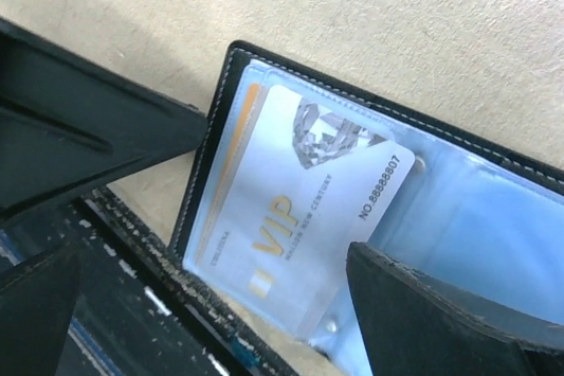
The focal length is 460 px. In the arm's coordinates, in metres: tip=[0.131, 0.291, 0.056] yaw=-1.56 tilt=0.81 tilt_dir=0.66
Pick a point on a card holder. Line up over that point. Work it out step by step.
Card holder: pixel (509, 228)
Going straight down, the gripper lands at: (261, 228)
Gap right in the image ~ 0.080 m
Gap up in the image ~ 0.013 m
Image right, in the arm's axes = (cos(yaw), sin(yaw)) = (cos(-1.56), sin(-1.56)) = (0.011, -1.000)
Image up, in the arm's axes = (-sin(yaw), cos(yaw)) = (1.000, 0.011)
Move = gap right * image right + gap up * image up = 0.080 * (0.011, -1.000) + 0.013 * (1.000, 0.011) = (0.014, -0.080) m
Target = tip + move = (0.131, 0.291) + (0.014, -0.080) = (0.145, 0.211) m
Distance to move = sqrt(0.014**2 + (-0.080)**2) = 0.081 m
Lined up already (within 0.02 m)? 0.081 >= 0.02, so no
